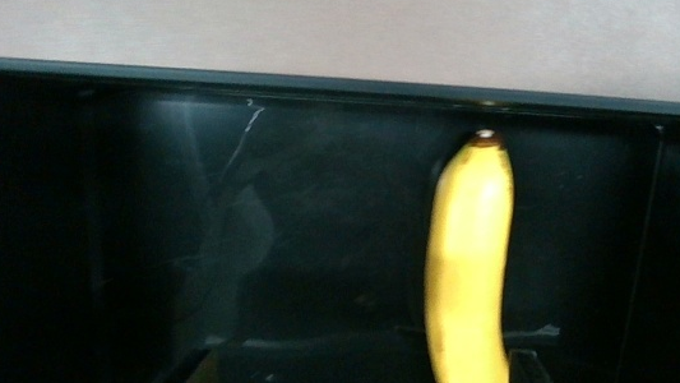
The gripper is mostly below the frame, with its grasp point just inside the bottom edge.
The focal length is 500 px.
1. Does aligning the hand with the curved yellow banana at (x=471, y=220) involve moving right?
Options: No | Yes
Yes
2. How much further along its pointing direction must the tool tip go to reach the level of the curved yellow banana?
Options: 0.213m | 0.121m | 0.069m | 0.039m
0.069m
